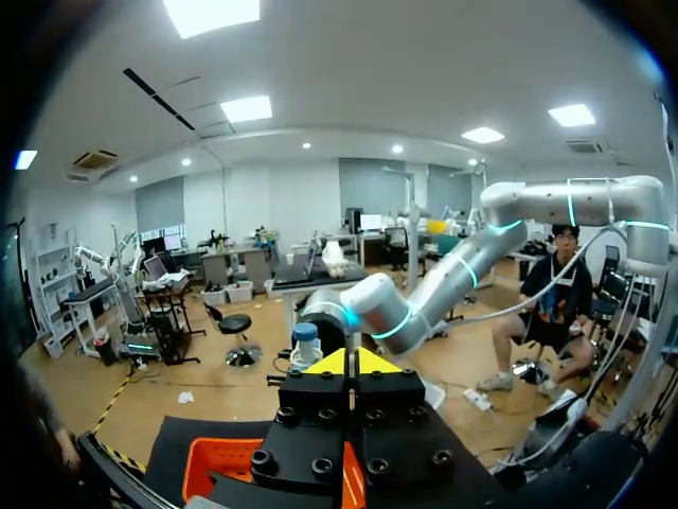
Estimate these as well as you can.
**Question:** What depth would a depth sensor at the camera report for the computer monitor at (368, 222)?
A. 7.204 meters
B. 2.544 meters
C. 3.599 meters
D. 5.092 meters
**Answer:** D.

